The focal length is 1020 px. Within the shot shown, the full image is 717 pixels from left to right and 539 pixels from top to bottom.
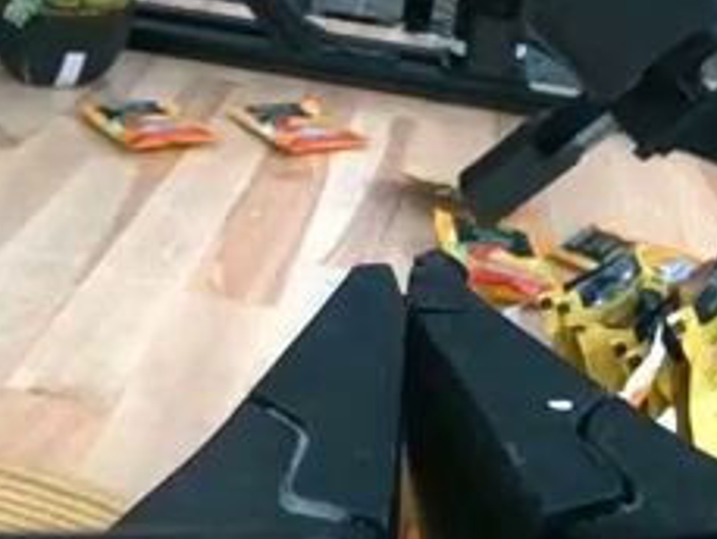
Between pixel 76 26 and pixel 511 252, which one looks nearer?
pixel 511 252

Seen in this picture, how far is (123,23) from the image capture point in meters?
0.672

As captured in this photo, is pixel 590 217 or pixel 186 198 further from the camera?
pixel 590 217

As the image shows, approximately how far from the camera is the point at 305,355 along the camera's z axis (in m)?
0.084

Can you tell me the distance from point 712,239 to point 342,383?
561mm

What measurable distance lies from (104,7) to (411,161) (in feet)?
0.733

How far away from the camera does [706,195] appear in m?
0.660

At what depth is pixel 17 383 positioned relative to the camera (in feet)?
1.272

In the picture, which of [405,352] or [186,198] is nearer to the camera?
[405,352]

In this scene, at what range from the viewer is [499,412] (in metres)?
0.076

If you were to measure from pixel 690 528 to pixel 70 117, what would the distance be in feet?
2.003

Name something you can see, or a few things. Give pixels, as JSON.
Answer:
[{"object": "box", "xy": [655, 318]}]

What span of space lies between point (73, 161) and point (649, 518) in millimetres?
544

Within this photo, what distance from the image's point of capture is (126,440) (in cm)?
36.9

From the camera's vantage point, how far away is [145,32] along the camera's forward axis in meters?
0.766

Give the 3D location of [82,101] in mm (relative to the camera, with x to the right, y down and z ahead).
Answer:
(-179, -109, 649)

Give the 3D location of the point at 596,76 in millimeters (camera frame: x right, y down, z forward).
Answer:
(64, -52, 275)

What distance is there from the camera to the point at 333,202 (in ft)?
1.873
